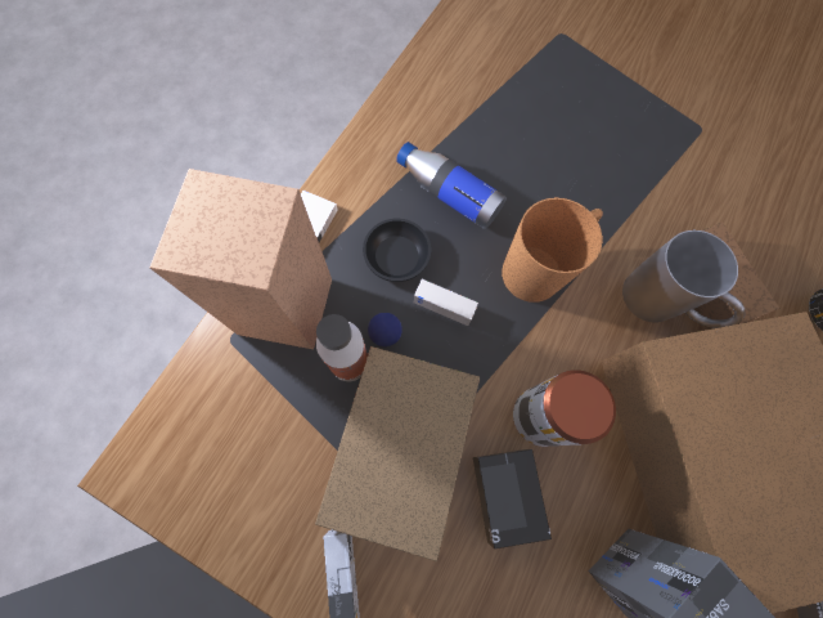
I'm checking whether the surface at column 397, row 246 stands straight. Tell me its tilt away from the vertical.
~90 deg
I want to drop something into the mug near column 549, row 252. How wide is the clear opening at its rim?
~0.08 m
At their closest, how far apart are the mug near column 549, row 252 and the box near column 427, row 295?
~0.05 m
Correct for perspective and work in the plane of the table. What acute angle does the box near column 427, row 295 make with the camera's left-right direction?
~24 deg
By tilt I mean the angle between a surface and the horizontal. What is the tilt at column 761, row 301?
~0 deg
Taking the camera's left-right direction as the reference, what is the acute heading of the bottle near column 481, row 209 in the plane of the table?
~37 deg
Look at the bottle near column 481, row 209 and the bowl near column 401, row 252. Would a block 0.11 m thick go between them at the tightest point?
no
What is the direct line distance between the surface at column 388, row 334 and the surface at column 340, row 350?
~0.11 m
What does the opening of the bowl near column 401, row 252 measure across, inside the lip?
~0.08 m
